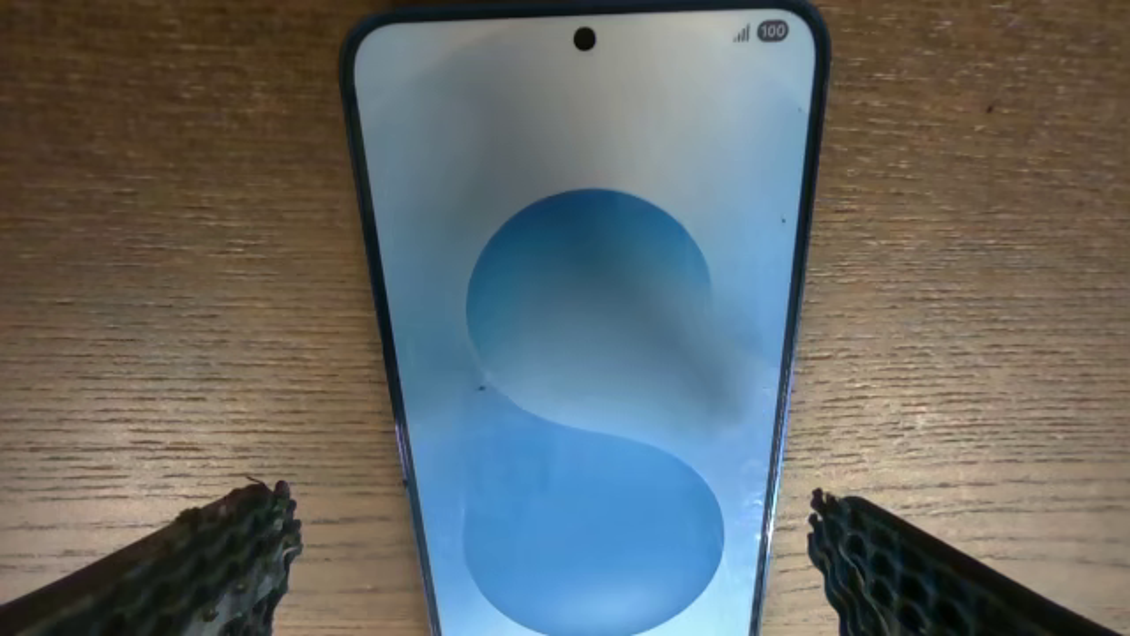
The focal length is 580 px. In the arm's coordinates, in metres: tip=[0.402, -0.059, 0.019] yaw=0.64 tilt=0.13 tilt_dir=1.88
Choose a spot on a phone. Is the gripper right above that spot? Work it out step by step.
Phone: at (587, 135)
Where the gripper would land: (557, 457)
Offset right in the image ≈ 0.005 m
Offset up in the image ≈ 0.060 m
Image right, in the arm's axes = (cos(yaw), sin(yaw)) = (cos(0.64), sin(0.64)) = (0.802, 0.597)
Image up, in the arm's axes = (-sin(yaw), cos(yaw)) = (-0.597, 0.802)
Move = offset right · image right + offset up · image up = 0.005 · (0.802, 0.597) + 0.060 · (-0.597, 0.802) = (-0.032, 0.051) m
New position = tip + move = (0.402, -0.059) + (-0.032, 0.051) = (0.370, -0.008) m
Distance to move = √((-0.032)² + 0.051²) = 0.060 m
Lined up (within 0.02 m)? 0.060 ≥ 0.02, so no
